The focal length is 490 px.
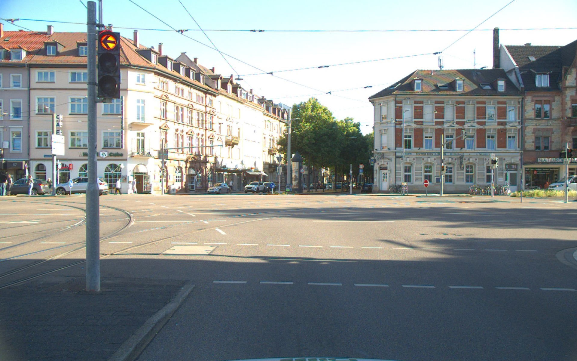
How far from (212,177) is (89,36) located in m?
70.5

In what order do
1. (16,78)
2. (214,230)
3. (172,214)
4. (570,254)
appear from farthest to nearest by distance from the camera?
(16,78), (172,214), (214,230), (570,254)

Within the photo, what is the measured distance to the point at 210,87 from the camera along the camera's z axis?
76.6 m

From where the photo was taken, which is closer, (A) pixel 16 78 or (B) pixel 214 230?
(B) pixel 214 230

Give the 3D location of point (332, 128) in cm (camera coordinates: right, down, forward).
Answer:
(561, -674, 6912)

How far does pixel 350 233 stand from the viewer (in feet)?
43.2

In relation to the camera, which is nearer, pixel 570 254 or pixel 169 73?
pixel 570 254

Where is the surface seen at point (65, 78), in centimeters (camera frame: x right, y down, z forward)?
(-2672, -1106, 5706)

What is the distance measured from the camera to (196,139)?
7082 centimetres

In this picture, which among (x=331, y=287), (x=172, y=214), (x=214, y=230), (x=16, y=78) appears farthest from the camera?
(x=16, y=78)

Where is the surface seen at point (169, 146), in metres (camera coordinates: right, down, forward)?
(-15.97, -3.80, 62.84)

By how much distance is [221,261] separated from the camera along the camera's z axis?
855 centimetres

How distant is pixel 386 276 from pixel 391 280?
36 centimetres

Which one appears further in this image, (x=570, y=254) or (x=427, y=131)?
(x=427, y=131)

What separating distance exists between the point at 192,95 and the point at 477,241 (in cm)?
6154

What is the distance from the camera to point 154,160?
59.0 metres

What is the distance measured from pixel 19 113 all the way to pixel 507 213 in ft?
185

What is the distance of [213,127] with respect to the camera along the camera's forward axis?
7557 centimetres

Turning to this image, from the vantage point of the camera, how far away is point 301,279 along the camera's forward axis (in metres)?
7.38

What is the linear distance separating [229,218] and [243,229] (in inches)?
152

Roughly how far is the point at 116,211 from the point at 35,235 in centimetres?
908

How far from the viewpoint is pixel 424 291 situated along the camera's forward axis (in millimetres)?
6733

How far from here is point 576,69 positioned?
2267 inches
